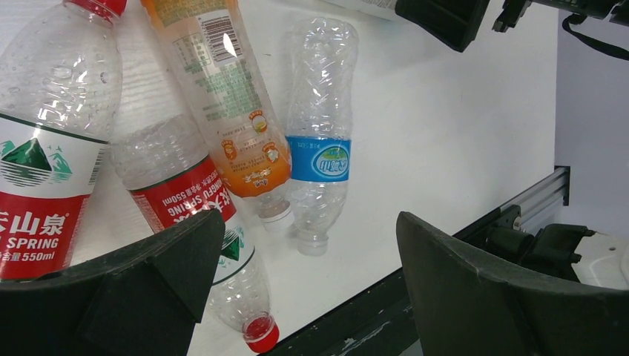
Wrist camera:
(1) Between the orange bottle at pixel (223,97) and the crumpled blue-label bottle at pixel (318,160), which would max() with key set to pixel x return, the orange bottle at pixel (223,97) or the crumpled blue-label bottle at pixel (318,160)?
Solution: The crumpled blue-label bottle
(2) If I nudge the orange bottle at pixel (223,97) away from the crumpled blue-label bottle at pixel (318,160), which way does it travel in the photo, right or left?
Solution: Left
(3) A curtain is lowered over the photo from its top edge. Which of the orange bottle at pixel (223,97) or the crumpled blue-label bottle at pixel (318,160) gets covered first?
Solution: The orange bottle
